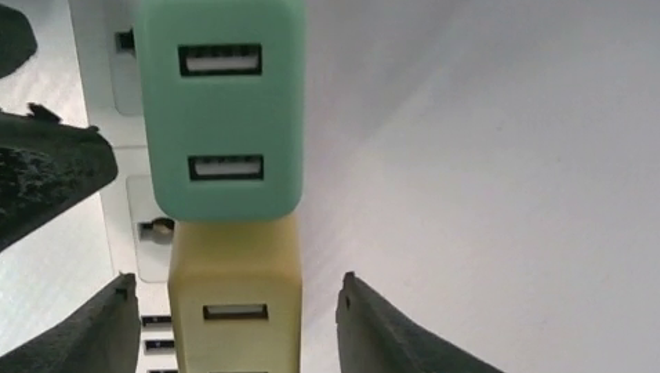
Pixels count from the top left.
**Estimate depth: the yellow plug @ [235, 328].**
approx. 11.3cm

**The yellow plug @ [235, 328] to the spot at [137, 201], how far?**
approx. 5.2cm

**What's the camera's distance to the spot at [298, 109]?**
approx. 9.4cm

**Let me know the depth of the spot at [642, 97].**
approx. 18.7cm

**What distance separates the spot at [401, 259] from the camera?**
approx. 20.4cm

